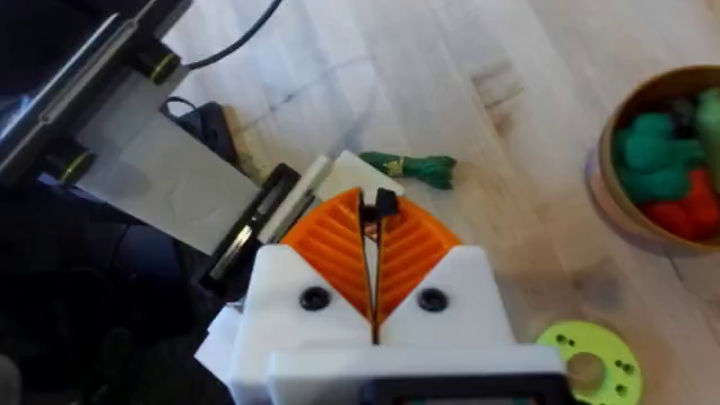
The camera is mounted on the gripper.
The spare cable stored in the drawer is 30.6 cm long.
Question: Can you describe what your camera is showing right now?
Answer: A white gripper with ribbed orange fingers is held over a pale wooden surface, with a dark green bundle tied in the middle lying just beyond it. To the right are a round container holding green and red items and a lime-green ring-shaped piece with small holes. On the left there is a dark area with black and metallic parts and a pale strip running between them.

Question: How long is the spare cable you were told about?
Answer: 30.6 cm

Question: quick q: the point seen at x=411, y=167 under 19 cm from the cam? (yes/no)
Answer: No

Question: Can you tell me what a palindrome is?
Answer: A palindrome is a word or phrase that reads the same forwards and backwards, such as 'level'.

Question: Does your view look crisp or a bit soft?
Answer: A bit soft and blurry

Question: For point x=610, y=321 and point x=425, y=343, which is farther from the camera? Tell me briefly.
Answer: Point x=610, y=321, it's more distant.

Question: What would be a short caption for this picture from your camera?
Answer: Orange-fingered gripper above a wooden tabletop

